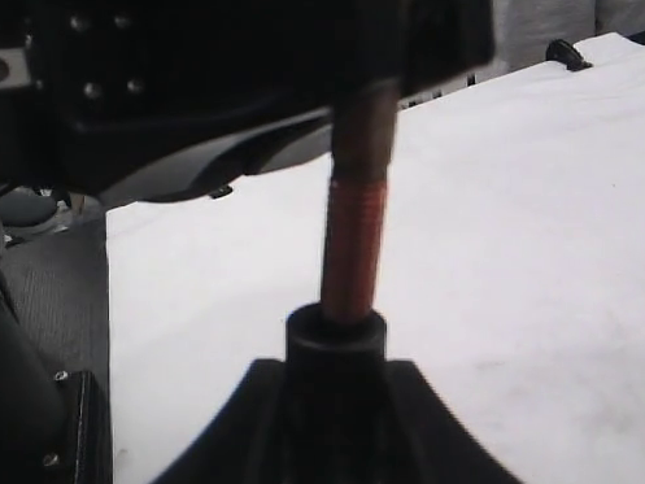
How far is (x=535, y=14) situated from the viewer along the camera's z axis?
76.2 cm

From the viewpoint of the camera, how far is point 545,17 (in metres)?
0.762

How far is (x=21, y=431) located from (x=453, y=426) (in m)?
0.316

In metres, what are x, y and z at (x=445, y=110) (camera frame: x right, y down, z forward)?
(0.131, -0.139, 0.670)

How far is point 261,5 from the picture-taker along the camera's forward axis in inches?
3.38

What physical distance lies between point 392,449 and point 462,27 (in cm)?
6.4

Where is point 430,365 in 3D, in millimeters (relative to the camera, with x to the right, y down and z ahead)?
(60, 69, 357)

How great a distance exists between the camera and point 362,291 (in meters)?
0.106

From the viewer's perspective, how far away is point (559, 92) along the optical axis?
0.633 meters

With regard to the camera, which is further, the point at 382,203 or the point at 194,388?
the point at 194,388

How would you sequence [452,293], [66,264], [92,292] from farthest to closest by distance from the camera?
[66,264], [92,292], [452,293]

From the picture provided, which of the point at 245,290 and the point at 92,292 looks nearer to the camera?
the point at 245,290

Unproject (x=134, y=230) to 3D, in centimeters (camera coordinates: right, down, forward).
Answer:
(-17.7, -1.1, 60.6)

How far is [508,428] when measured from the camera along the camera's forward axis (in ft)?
1.010

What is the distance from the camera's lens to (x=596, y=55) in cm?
69.2

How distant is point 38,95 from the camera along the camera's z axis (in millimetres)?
120

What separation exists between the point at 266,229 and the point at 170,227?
105 mm

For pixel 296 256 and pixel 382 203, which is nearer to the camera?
pixel 382 203

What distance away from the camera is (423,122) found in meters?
0.658

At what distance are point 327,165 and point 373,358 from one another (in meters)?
0.522

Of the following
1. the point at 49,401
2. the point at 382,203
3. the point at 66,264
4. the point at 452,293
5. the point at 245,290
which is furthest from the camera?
the point at 66,264

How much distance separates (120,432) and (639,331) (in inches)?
11.58

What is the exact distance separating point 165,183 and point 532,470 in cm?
23.5
